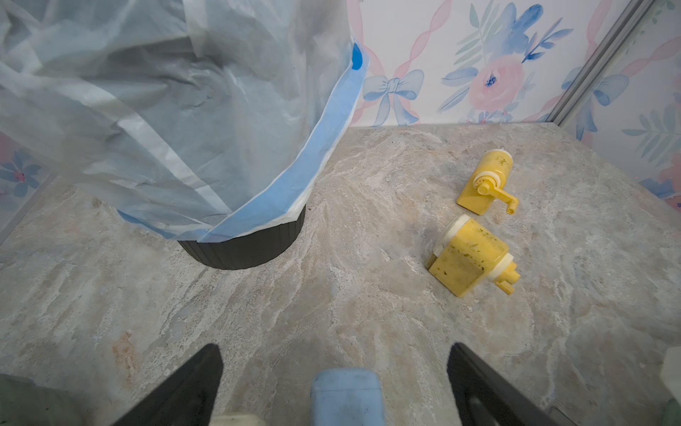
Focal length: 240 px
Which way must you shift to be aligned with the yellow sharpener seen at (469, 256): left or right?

right

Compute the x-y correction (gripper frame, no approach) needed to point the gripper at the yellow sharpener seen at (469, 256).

6.0 inches to the right, 2.8 inches down

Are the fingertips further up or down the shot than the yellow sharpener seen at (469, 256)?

down

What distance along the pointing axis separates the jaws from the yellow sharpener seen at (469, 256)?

about 6.3 inches

